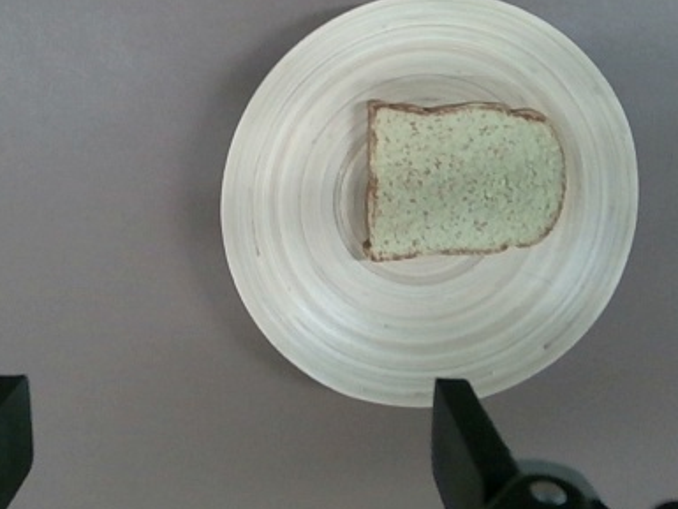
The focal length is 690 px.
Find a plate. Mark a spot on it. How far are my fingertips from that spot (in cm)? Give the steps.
Where the fingertips would meet: at (232, 418), depth ≈ 16.4 cm
Plate: at (372, 328), depth ≈ 52.0 cm
Ahead = object depth - fingertip depth = 52.0 - 16.4 = 35.6 cm
Right of the fingertips ≈ 8.5 cm
Down from the fingertips ≈ 6.5 cm
Total distance = √(ahead² + right² + down²) = √(35.6² + 8.5² + 6.5²) = 37.2 cm
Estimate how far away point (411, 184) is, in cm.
49.6
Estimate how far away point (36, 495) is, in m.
0.535
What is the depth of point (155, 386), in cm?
53.1
